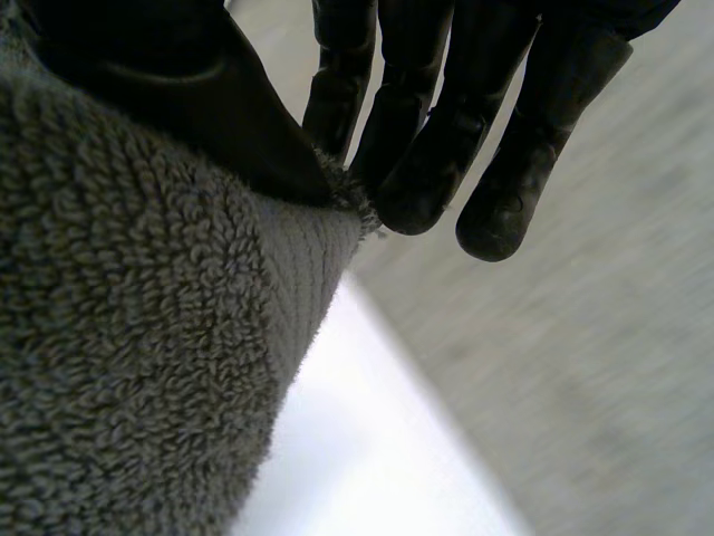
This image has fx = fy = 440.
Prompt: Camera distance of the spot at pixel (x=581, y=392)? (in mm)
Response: 520 millimetres.

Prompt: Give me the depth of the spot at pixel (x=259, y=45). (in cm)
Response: 81.3 centimetres.

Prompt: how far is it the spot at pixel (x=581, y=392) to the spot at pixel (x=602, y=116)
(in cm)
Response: 32.9 centimetres.

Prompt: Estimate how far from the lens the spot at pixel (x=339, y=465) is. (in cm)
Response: 40.9 centimetres.

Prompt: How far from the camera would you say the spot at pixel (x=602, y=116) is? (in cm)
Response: 51.8 centimetres.

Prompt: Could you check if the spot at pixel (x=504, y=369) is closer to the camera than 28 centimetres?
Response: No.

